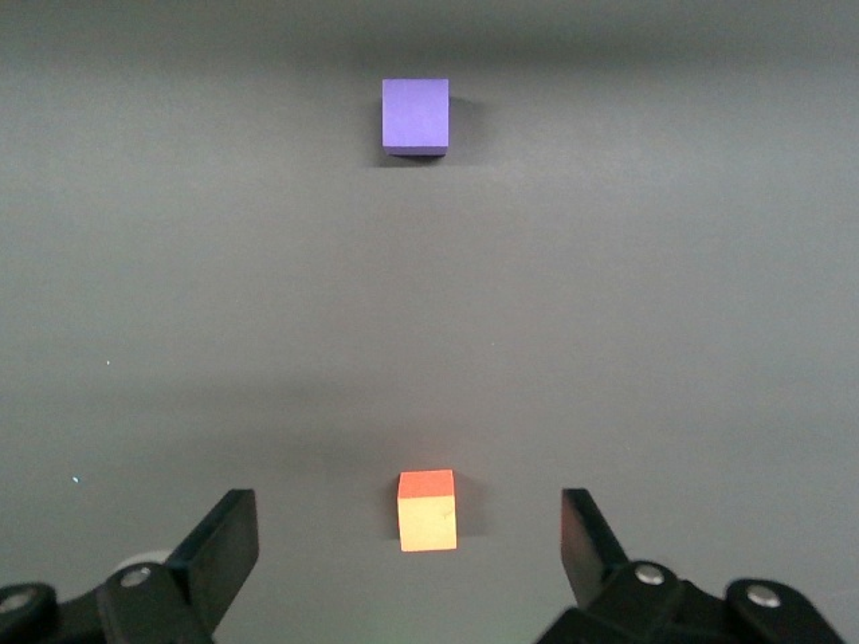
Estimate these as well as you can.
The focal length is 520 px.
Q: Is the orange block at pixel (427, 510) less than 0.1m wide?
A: yes
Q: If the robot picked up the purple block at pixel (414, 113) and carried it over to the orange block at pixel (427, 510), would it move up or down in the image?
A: down
